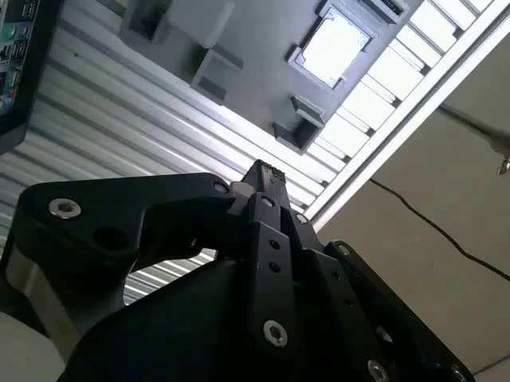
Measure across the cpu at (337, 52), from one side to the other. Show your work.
True span ≈ 4.3 cm
Edge pixels: (314, 34), (350, 62)
Span in pixels = √((350 - 314)² + (62 - 34)²) = 46 px
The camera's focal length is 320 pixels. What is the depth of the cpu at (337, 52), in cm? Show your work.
Distance from the camera = focal length × true span / span in pixels = 320 × 4.3 / 46 = 29.9 cm
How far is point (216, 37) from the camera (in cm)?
16.9
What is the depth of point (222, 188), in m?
0.112
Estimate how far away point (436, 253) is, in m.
1.576
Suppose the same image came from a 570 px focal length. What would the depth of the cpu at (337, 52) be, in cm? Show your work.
Distance from the camera = focal length × true span / span in pixels = 570 × 4.3 / 46 = 53.3 cm
